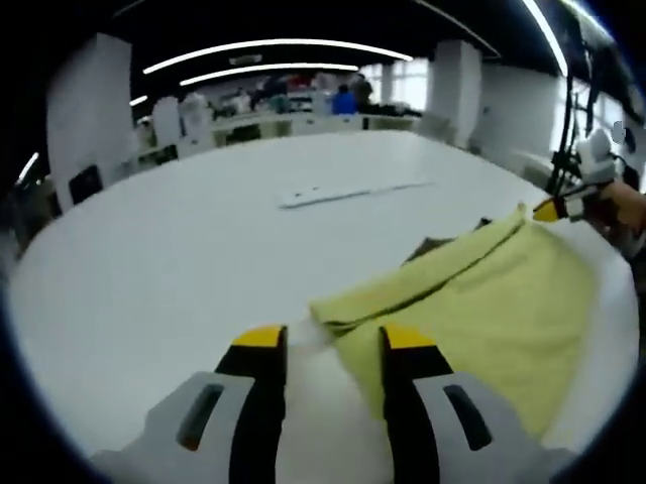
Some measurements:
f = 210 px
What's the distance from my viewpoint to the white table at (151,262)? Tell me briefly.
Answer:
18.5 centimeters or so.
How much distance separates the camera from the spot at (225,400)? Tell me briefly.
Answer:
4.9 centimeters, roughly.
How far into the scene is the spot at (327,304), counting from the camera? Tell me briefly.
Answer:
Close to 13.9 centimeters.
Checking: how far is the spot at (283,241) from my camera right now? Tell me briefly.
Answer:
21.8 centimeters, roughly.
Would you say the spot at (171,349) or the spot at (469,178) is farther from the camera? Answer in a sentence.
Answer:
It's the spot at (469,178).
